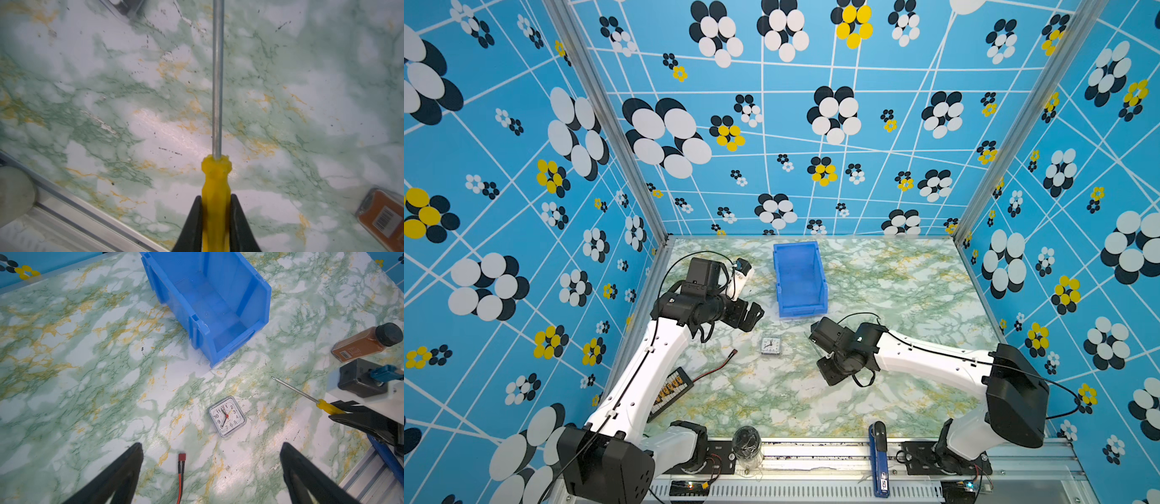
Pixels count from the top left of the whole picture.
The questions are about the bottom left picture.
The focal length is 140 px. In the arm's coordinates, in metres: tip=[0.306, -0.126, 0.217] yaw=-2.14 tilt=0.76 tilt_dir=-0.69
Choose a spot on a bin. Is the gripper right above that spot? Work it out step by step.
Bin: pixel (263, 307)
Going straight down, the gripper lands at: (197, 427)
Gap right in the image ≈ 0.124 m
Gap up in the image ≈ 0.212 m
Image right, in the arm's axes = (cos(yaw), sin(yaw)) = (cos(-2.14), sin(-2.14)) = (-0.539, -0.842)
Image up, in the arm's axes = (-sin(yaw), cos(yaw)) = (0.842, -0.539)
Move = gap right × image right + gap up × image up = 0.124 × (-0.539, -0.842) + 0.212 × (0.842, -0.539) = (0.112, -0.219) m
Target = tip + move = (0.306, -0.126) + (0.112, -0.219) = (0.418, -0.345) m
Distance to move = √(0.112² + (-0.219)²) = 0.246 m
Lined up (within 0.02 m)? 0.246 ≥ 0.02, so no
